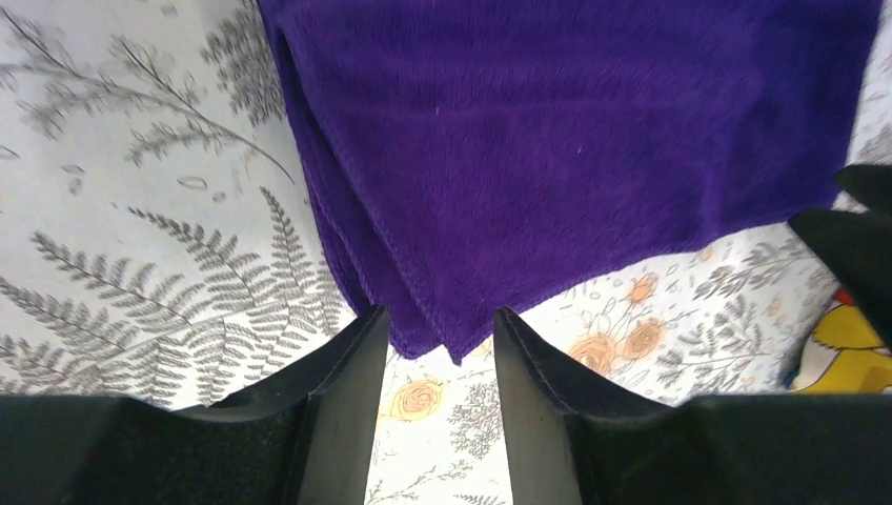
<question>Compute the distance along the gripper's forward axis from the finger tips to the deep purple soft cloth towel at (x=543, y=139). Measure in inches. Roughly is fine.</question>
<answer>3 inches.</answer>
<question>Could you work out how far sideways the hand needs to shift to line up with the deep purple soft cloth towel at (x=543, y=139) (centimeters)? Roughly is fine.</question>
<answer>4 centimeters right.</answer>
